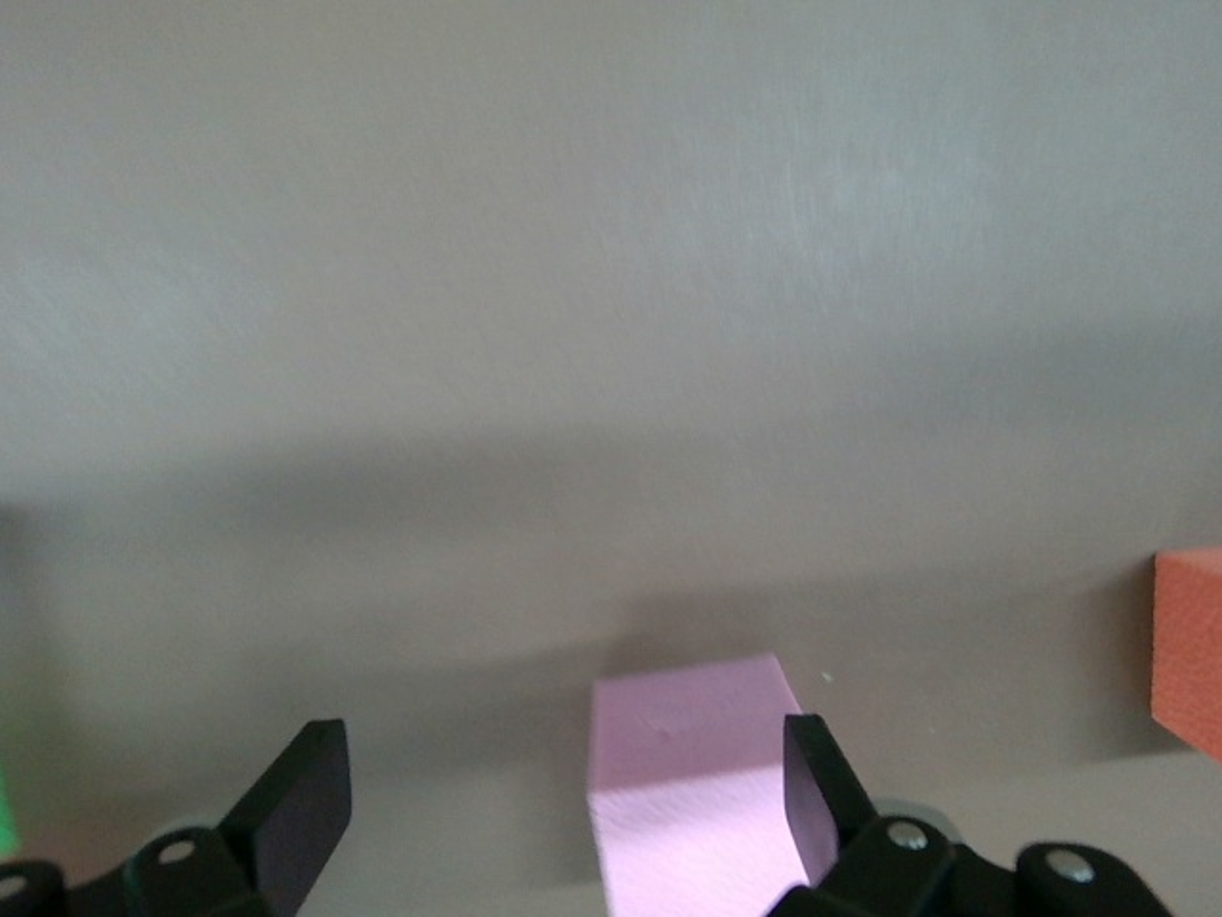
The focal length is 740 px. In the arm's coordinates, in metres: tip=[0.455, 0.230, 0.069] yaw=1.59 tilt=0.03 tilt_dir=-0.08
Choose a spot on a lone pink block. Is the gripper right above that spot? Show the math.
Lone pink block: pixel (692, 788)
Spot straight below the gripper: (580, 612)
Error right in the picture ~ 0.030 m
Error up in the picture ~ -0.026 m
Picture right, in the arm's axes = (cos(yaw), sin(yaw)) = (cos(1.59), sin(1.59)) = (-0.019, 1.000)
Picture up, in the arm's axes = (-sin(yaw), cos(yaw)) = (-1.000, -0.019)
Move = error right * picture right + error up * picture up = 0.030 * (-0.019, 1.000) + (-0.026) * (-1.000, -0.019) = (0.025, 0.030) m
Target = tip + move = (0.455, 0.230) + (0.025, 0.030) = (0.480, 0.260) m
Distance to move = sqrt(0.025**2 + 0.030**2) = 0.039 m
Lined up (within 0.02 m)? 0.039 >= 0.02, so no
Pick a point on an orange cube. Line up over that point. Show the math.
Orange cube: pixel (1194, 650)
Spot straight below the gripper: (580, 612)
Error right in the picture ~ 0.187 m
Error up in the picture ~ -0.009 m
Picture right, in the arm's axes = (cos(yaw), sin(yaw)) = (cos(1.59), sin(1.59)) = (-0.019, 1.000)
Picture up, in the arm's axes = (-sin(yaw), cos(yaw)) = (-1.000, -0.019)
Move = error right * picture right + error up * picture up = 0.187 * (-0.019, 1.000) + (-0.009) * (-1.000, -0.019) = (0.005, 0.187) m
Target = tip + move = (0.455, 0.230) + (0.005, 0.187) = (0.460, 0.417) m
Distance to move = sqrt(0.005**2 + 0.187**2) = 0.187 m
Lined up to begin with (within 0.02 m)? 0.187 >= 0.02, so no
